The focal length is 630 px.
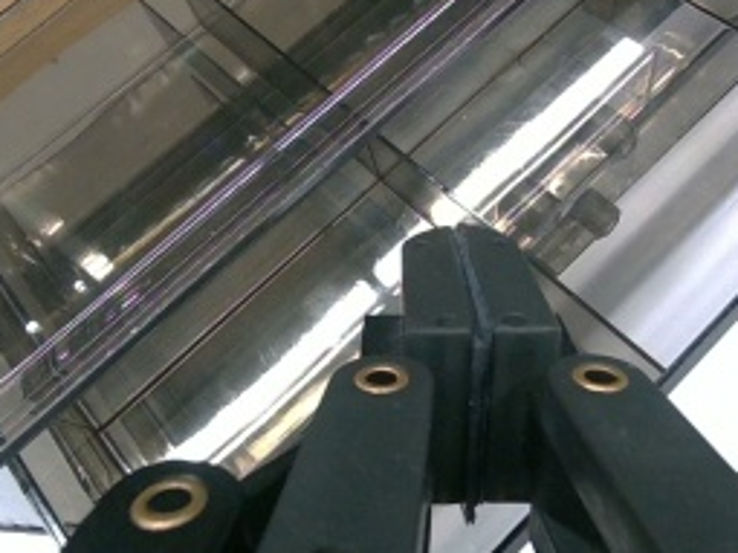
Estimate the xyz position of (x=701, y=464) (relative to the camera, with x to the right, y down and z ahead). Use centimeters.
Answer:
(3.3, 1.9, 5.9)

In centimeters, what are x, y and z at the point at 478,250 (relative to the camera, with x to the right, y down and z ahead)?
(1.9, -0.4, 10.6)

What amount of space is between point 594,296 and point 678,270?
2.5 centimetres

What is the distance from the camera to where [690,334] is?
167mm

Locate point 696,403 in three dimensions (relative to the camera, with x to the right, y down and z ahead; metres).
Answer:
(0.087, 0.034, 0.159)

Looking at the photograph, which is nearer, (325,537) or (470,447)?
(325,537)

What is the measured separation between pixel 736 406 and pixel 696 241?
5.0cm

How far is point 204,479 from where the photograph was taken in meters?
0.065

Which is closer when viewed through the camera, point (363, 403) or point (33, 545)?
point (363, 403)

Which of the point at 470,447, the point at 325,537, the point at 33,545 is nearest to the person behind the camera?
the point at 325,537

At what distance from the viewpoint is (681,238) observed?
0.180 metres

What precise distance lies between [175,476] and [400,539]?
2.6 centimetres

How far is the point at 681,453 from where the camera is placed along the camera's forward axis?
6.1 cm

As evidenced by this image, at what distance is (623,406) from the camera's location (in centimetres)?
6.9

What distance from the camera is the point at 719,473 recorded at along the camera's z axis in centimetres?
5.8

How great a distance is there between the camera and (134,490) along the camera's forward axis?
0.210 feet

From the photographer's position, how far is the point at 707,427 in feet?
0.511

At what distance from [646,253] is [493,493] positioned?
0.121 m

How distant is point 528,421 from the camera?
0.267ft

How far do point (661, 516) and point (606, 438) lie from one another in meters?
0.012

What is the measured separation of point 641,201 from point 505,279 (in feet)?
0.379

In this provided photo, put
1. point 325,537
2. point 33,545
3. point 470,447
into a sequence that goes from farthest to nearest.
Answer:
1. point 33,545
2. point 470,447
3. point 325,537
